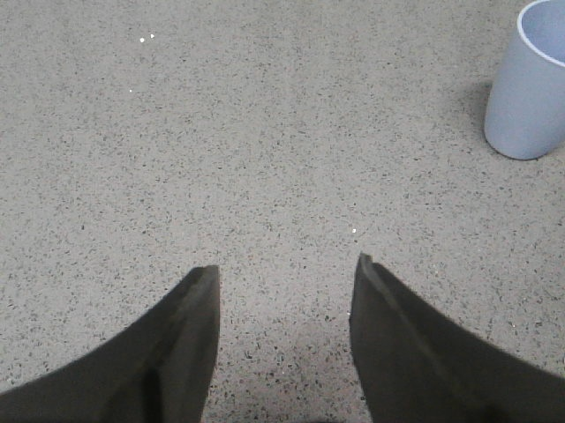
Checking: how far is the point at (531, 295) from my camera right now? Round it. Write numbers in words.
Thirty centimetres.
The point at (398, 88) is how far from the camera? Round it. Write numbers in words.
Forty-one centimetres.
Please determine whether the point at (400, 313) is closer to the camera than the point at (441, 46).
Yep.
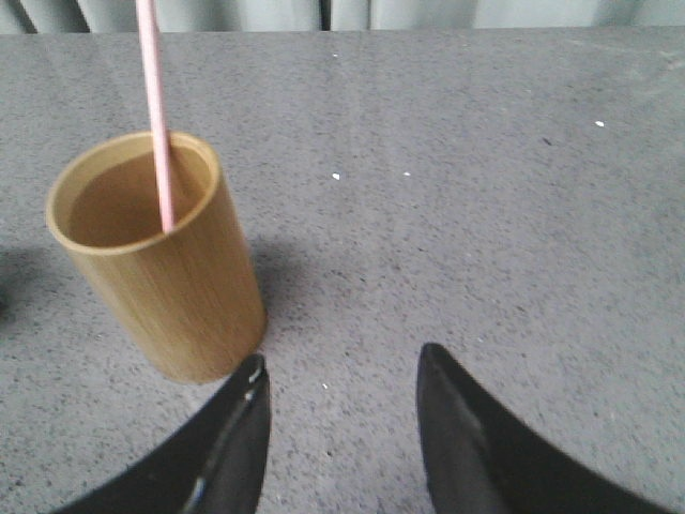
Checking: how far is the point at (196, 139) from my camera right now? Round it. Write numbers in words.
Twenty-seven centimetres.
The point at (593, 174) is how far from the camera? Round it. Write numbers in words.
Forty-two centimetres.
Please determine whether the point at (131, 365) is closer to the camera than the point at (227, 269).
Nope.
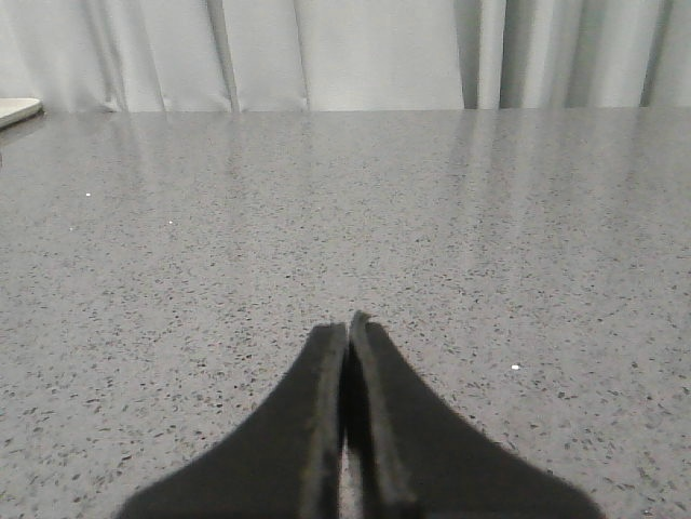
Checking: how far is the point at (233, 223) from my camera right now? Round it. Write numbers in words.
Thirty-seven centimetres.
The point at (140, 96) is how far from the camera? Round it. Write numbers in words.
Sixty-eight centimetres.
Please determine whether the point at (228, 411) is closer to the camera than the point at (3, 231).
Yep.
